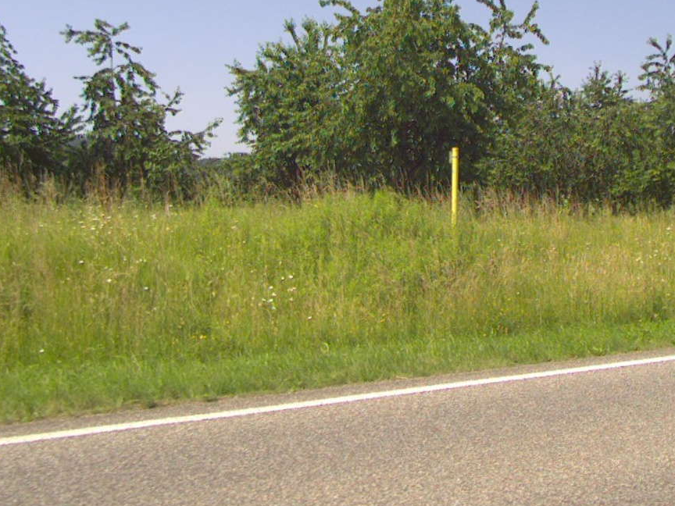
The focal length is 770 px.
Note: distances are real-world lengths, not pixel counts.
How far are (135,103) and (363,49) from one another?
9.36 metres

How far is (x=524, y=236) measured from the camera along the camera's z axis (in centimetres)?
1310

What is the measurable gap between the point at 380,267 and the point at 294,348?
307 cm

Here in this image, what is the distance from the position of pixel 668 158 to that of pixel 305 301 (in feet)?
78.0

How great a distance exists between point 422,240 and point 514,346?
13.8 ft

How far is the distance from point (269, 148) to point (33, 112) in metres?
11.3

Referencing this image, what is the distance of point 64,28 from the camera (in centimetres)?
2531

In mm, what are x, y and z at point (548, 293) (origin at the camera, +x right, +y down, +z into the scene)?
(2920, 526, 10735)

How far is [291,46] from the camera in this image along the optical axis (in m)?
27.5

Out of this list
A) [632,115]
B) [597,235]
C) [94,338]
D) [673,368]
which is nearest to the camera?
[673,368]

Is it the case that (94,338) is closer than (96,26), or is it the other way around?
(94,338)

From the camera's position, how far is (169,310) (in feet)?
27.9

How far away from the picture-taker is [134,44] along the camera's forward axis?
26216 millimetres

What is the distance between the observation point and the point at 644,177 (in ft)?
98.3

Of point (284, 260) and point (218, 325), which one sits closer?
point (218, 325)

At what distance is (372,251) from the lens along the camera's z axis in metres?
10.5

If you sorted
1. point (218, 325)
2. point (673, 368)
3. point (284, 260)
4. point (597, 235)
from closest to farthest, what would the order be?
point (673, 368), point (218, 325), point (284, 260), point (597, 235)

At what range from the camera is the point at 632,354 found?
7770mm

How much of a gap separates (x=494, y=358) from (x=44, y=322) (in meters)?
4.54

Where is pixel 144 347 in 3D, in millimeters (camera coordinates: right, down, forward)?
(-1970, 911, 7877)

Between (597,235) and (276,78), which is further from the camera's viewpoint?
(276,78)

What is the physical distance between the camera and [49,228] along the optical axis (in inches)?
363

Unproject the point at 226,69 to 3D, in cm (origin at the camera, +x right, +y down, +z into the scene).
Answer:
(-411, -658, 2819)
